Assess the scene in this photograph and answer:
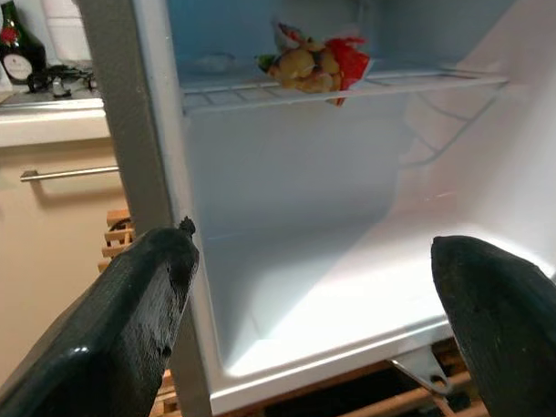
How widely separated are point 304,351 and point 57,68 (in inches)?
32.95

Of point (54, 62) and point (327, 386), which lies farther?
point (54, 62)

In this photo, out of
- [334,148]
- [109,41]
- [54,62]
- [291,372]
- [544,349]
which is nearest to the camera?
[544,349]

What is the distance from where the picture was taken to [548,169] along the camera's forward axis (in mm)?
361

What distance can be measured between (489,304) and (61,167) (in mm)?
630

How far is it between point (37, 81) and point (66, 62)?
77 millimetres

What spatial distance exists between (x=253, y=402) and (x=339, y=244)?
198mm

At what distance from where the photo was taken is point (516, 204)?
15.80 inches

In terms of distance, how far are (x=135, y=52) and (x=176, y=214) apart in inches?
3.26

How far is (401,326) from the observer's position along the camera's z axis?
32.5 cm

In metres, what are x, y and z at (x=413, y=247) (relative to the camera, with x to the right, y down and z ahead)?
(0.154, 0.044, 0.419)

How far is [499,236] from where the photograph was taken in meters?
0.424

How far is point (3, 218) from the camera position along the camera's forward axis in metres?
0.580

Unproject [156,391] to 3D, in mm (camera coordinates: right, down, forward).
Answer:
(-25, 38, 77)

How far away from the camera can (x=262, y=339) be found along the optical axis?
0.318 m

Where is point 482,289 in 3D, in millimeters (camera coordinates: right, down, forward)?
(43, 17, 77)

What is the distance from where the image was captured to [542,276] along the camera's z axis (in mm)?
71

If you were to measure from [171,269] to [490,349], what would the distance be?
0.228 feet

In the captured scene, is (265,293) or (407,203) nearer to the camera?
(265,293)

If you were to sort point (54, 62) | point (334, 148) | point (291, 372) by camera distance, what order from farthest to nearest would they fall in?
point (54, 62)
point (334, 148)
point (291, 372)

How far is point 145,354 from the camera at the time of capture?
0.071 m

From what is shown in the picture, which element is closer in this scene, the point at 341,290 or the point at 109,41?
the point at 109,41

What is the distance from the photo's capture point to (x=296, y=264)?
400mm
